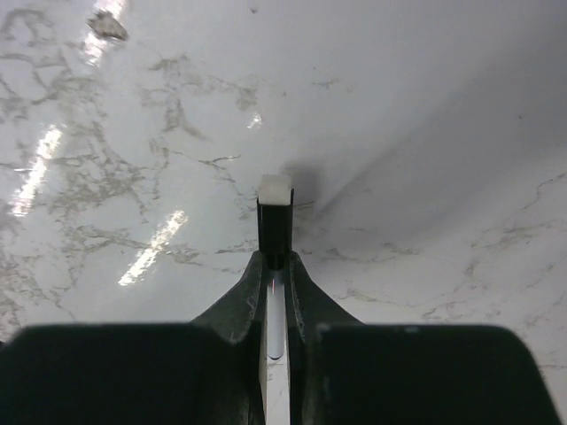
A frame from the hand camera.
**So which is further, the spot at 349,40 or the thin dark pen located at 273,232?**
the thin dark pen located at 273,232

